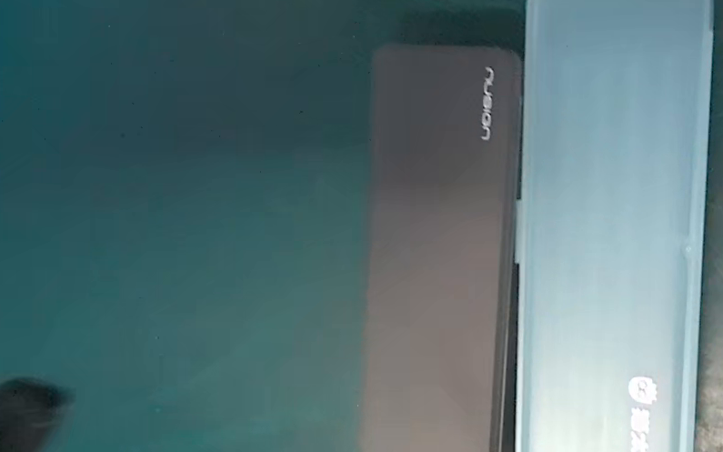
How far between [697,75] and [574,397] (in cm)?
13.0

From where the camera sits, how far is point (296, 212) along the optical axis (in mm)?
345

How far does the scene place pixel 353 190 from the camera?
322mm

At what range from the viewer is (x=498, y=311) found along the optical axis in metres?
0.253

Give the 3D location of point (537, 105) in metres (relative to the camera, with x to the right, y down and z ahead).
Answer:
(0.072, -0.047, 0.241)

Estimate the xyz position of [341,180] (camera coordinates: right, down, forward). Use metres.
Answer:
(-0.006, -0.022, 0.326)

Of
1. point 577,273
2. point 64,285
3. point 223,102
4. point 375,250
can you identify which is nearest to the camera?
point 577,273

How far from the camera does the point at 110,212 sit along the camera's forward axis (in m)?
0.433

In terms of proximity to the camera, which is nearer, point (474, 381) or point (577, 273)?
point (577, 273)

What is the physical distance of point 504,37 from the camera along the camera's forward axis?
26.5 cm

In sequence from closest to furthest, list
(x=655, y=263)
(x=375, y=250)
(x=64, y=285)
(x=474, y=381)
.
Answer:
(x=655, y=263) < (x=474, y=381) < (x=375, y=250) < (x=64, y=285)

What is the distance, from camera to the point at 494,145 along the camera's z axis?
0.247 meters

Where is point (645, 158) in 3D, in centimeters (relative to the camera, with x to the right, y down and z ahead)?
(10.8, -2.4, 21.5)

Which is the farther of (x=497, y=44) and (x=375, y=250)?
(x=375, y=250)

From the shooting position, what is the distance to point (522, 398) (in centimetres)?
25.5

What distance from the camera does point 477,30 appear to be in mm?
272

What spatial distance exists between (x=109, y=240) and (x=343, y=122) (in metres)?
0.186

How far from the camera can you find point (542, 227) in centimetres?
24.4

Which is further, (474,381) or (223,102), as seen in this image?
(223,102)

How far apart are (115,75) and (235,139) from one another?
99 millimetres

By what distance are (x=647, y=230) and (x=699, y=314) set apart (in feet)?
0.132

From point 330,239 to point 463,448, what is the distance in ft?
0.395

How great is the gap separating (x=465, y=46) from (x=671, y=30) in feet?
0.276
